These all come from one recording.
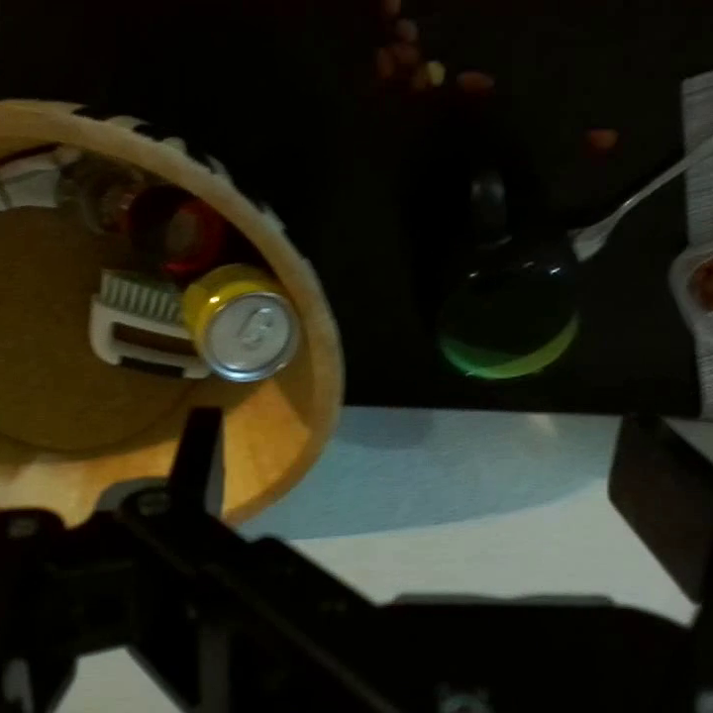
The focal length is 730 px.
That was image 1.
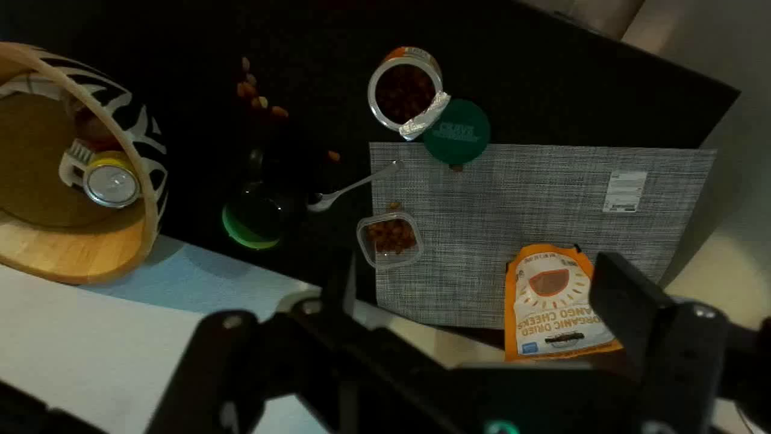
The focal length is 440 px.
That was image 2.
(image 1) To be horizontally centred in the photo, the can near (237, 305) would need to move right.
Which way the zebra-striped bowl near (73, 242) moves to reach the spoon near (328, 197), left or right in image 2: right.
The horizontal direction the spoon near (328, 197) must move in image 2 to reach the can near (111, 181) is left.
